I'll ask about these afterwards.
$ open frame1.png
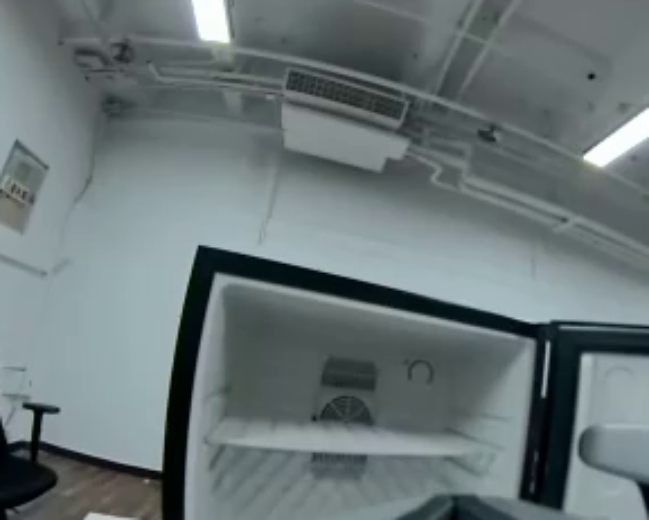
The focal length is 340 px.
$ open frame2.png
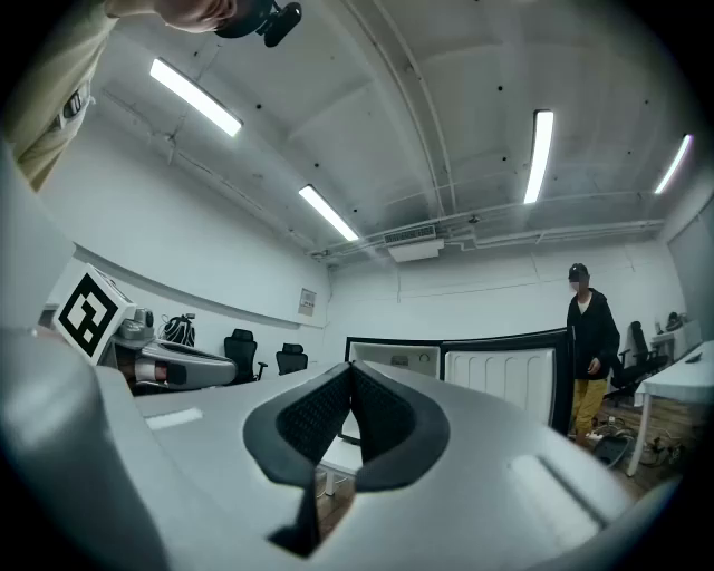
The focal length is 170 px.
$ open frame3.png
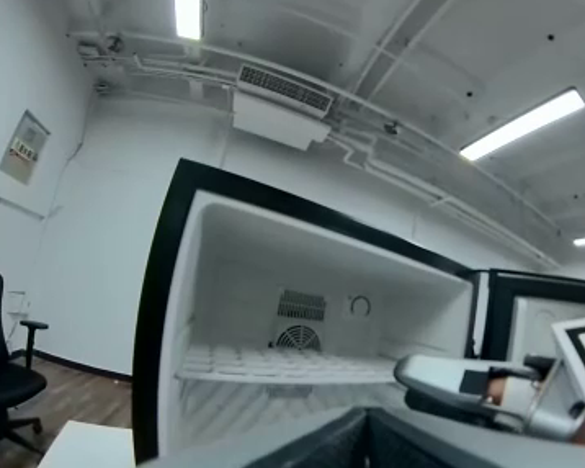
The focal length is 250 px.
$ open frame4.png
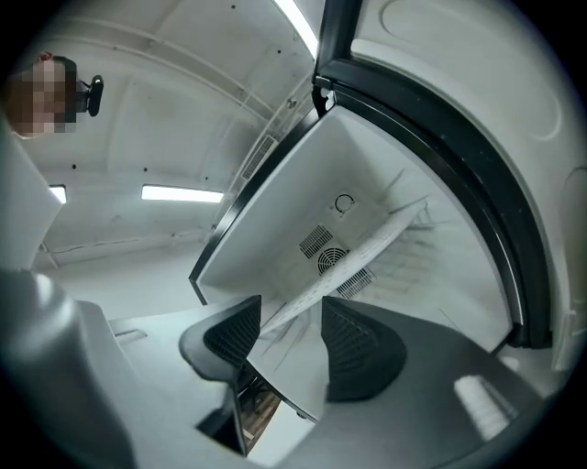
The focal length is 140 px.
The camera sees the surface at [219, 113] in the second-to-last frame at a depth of 2.91 metres.
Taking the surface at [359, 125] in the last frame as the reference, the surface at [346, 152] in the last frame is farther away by 0.07 metres.
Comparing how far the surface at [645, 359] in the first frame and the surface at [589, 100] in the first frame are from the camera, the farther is the surface at [589, 100] in the first frame.
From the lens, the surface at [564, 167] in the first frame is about 2.77 metres away.
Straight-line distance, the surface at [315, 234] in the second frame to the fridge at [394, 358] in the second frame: 3.20 metres.
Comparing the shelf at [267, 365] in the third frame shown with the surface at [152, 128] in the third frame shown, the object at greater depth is the surface at [152, 128] in the third frame shown.
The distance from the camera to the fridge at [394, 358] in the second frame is 0.82 metres.
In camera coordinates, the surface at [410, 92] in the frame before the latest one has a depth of 2.49 metres.
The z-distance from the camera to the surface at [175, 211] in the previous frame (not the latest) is 0.20 metres.
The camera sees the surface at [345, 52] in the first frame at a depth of 2.66 metres.
